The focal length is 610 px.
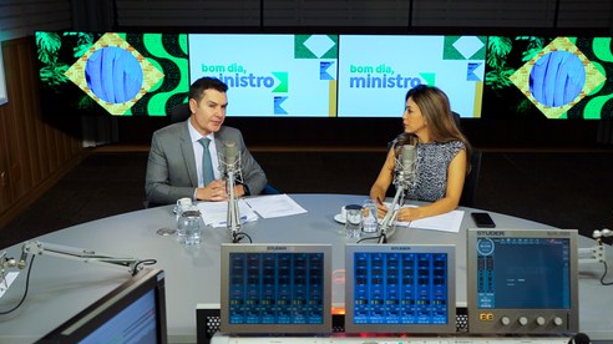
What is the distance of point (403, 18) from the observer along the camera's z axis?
22.0ft

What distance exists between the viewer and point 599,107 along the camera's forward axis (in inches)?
236

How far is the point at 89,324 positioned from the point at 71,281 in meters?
1.19

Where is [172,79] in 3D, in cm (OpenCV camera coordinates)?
(-127, -88, 584)

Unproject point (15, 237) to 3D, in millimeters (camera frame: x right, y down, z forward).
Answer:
(-2130, 478, 4516)

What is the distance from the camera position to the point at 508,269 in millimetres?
1655

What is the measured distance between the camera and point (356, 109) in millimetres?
6061

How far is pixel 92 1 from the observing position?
631 centimetres

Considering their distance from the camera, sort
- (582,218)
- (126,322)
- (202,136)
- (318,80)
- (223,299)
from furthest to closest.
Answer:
(318,80), (582,218), (202,136), (223,299), (126,322)

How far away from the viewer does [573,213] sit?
16.7 feet

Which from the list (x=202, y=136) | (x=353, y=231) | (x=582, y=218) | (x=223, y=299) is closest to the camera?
(x=223, y=299)

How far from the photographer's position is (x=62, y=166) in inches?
240

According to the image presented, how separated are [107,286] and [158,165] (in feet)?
3.71

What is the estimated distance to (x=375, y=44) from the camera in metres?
5.83

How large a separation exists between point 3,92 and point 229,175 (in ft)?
10.6

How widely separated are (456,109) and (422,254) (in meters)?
4.63

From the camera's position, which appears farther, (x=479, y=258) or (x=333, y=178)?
(x=333, y=178)

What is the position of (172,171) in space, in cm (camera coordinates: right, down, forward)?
(-71, 0, 325)

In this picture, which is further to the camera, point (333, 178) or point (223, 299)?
point (333, 178)

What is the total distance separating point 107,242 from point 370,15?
16.0 ft

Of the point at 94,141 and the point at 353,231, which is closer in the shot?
the point at 353,231

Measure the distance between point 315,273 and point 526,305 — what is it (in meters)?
0.57

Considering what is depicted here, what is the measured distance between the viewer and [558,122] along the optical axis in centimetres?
691
